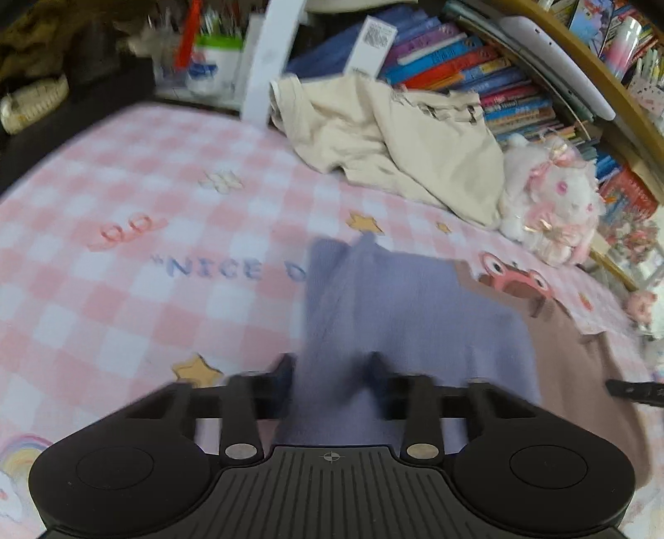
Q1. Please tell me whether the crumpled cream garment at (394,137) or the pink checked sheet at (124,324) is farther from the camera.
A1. crumpled cream garment

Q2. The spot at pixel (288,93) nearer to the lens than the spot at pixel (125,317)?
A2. no

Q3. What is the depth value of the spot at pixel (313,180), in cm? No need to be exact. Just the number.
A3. 31

